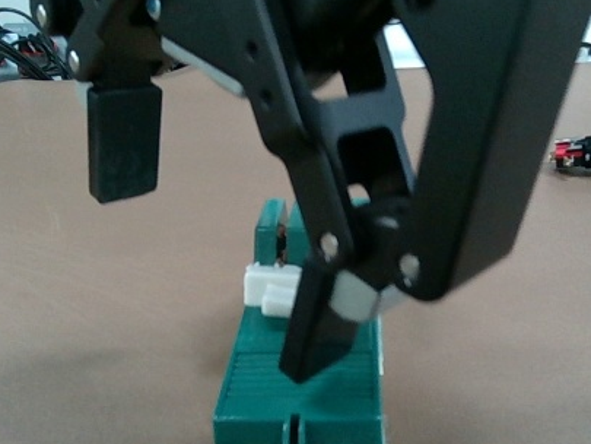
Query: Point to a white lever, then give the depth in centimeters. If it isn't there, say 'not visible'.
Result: (x=275, y=286), 16.3 centimeters
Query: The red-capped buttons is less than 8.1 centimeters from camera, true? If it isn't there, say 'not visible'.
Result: not visible
